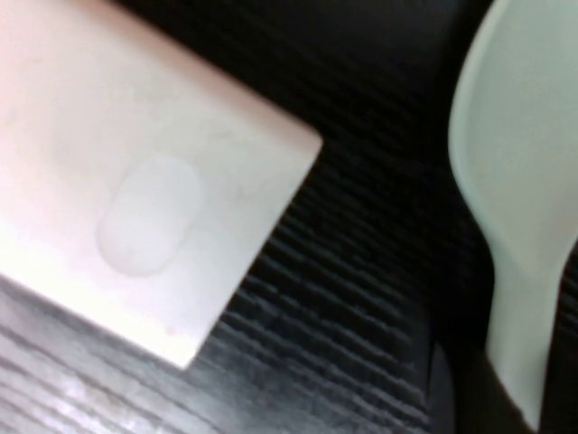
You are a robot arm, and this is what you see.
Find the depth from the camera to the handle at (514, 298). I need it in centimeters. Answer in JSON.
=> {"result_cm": 11.9}
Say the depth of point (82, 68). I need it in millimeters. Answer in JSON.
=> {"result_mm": 88}
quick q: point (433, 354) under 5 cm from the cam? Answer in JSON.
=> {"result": false}
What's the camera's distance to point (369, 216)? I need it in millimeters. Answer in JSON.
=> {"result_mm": 118}
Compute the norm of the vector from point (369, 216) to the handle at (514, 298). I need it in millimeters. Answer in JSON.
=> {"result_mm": 36}
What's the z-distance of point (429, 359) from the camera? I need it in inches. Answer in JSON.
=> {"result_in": 5.0}
